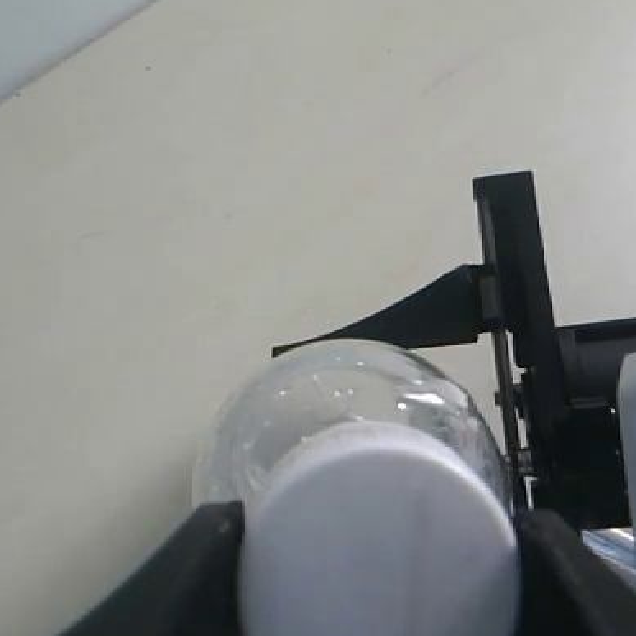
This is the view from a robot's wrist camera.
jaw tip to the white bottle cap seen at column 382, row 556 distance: 19 mm.
